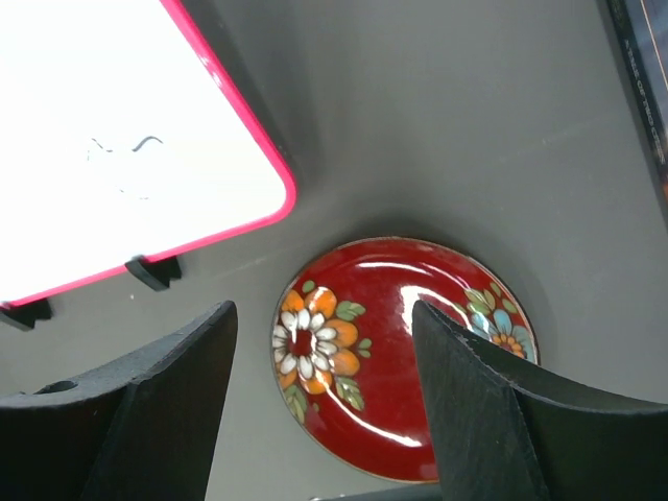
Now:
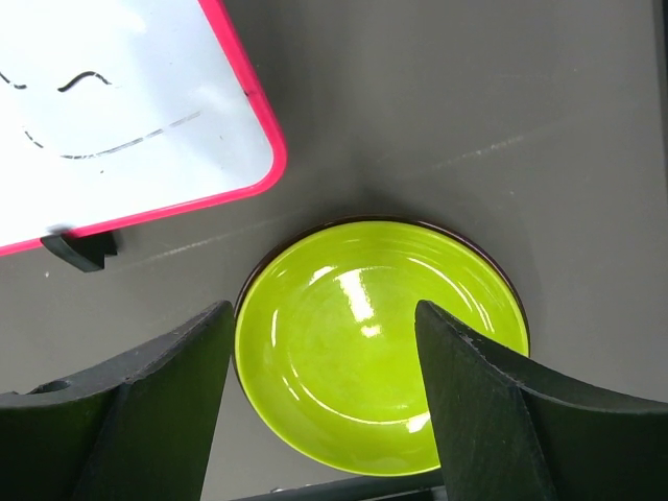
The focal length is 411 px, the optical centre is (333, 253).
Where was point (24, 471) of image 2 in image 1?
on the gripper
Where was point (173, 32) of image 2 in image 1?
[203, 101]
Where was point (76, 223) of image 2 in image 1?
[148, 252]
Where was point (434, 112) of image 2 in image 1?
[431, 141]
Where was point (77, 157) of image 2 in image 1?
[145, 198]
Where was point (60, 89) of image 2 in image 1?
[133, 149]
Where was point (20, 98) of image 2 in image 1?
[107, 158]
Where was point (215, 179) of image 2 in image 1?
[247, 209]
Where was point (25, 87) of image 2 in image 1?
[112, 151]
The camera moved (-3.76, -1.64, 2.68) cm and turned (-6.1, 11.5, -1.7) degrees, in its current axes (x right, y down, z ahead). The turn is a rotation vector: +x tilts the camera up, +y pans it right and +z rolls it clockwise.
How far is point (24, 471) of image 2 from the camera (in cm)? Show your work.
Same point in image 1: it moves with the camera, so can't triangulate
Depth ~ 5.1 cm
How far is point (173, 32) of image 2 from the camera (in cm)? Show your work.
Same point in image 1: (203, 101)
Lens distortion: small
Corrected for the turn = (203, 101) rotated by (6.1, -11.5, 1.7) degrees = (101, 26)
Shift in x = 101 - 173 = -72 px
Pixels from centre = 101 - 333 = -232 px
Depth = (focal length * move right - pixels from centre * move ahead) / shift = (411 * (-3.76) - (-232) * 2.68) / (-72) = (-1545.36 - (-621.76)) / (-72) = -923.6 / (-72) = 12.8 cm
